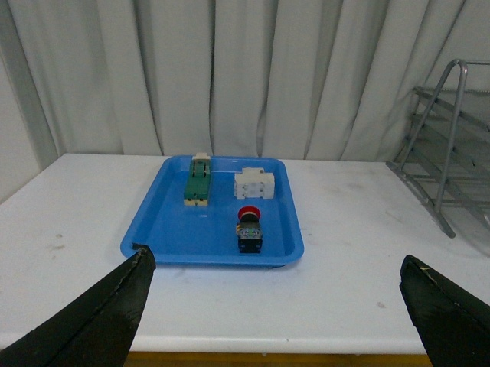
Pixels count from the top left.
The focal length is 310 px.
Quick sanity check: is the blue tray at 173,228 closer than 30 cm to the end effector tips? no
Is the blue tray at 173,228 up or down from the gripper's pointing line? Move the gripper down.
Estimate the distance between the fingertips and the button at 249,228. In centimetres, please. My estimate: 36.0 cm.
